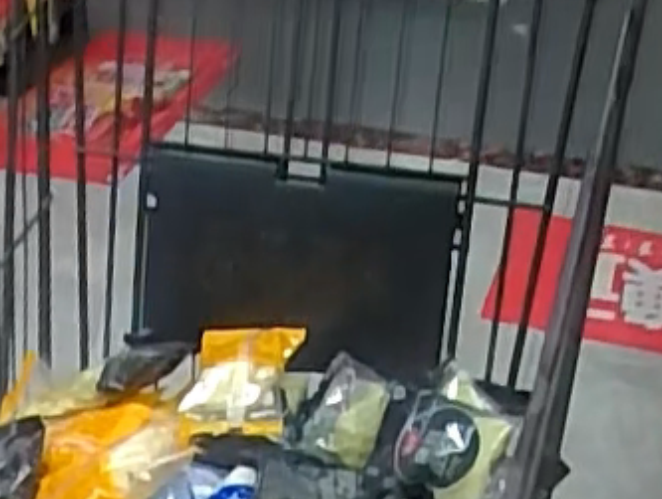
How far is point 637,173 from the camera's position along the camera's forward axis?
2140mm

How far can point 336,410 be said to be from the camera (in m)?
0.771

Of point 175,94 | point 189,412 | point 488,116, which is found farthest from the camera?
point 175,94

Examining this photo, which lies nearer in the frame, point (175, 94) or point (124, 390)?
point (124, 390)

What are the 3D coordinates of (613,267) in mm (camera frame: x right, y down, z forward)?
(464, 29, 1842)

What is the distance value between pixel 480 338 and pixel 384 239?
0.127m

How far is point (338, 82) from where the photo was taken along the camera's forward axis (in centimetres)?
217.7

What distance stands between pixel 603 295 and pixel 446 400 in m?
1.133

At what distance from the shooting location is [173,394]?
784 millimetres

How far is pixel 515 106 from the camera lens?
0.819 meters

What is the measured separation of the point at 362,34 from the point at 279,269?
1368mm

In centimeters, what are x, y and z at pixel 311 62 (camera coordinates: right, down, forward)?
(-4.2, -38.7, 229.9)

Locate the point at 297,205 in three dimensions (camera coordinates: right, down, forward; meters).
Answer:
(-0.024, -0.030, 0.772)

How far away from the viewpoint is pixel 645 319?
1.762 m

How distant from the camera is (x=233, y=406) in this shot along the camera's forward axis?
734mm

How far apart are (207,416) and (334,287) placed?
6.16 inches

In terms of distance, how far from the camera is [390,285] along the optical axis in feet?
2.693

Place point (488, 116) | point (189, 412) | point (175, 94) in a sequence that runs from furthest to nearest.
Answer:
point (175, 94), point (488, 116), point (189, 412)

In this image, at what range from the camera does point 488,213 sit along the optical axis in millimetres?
780

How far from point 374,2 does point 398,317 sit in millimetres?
1366

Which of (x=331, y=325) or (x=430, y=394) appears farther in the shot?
(x=331, y=325)

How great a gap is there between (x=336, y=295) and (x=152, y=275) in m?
0.145
